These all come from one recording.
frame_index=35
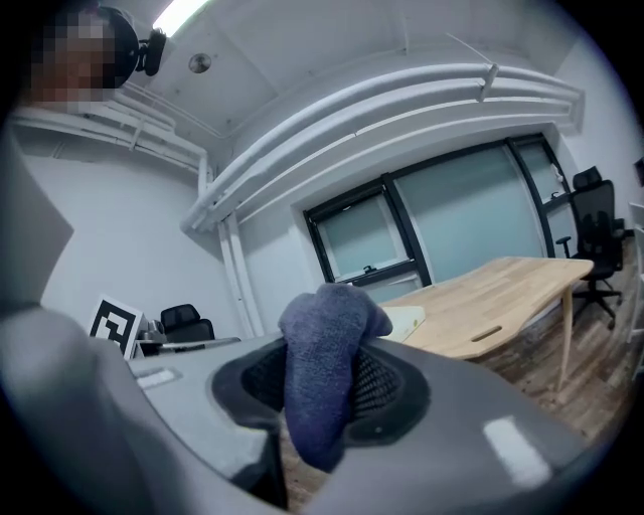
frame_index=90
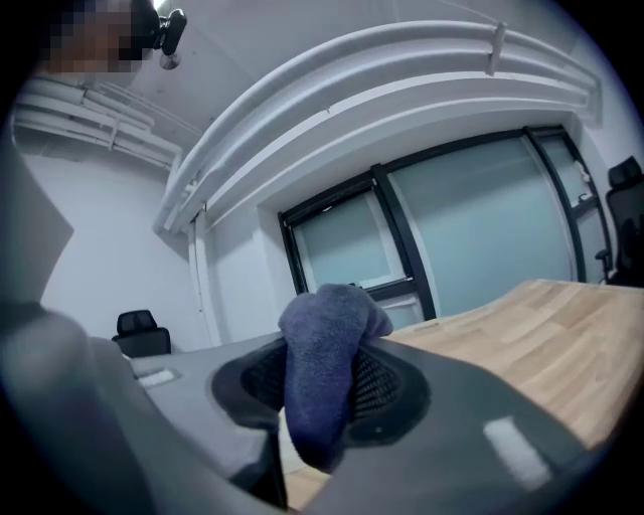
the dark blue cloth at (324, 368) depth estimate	0.06 m
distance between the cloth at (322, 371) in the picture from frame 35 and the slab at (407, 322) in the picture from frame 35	0.62 m
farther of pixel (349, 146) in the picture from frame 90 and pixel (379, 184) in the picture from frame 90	pixel (379, 184) in the picture from frame 90
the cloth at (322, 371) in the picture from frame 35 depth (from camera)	0.06 m
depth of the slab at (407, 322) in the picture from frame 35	0.54 m
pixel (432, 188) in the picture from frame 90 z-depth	0.93 m
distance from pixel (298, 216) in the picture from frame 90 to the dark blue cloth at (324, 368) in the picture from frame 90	1.32 m
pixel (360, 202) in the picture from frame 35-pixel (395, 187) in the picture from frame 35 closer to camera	pixel (395, 187) in the picture from frame 35
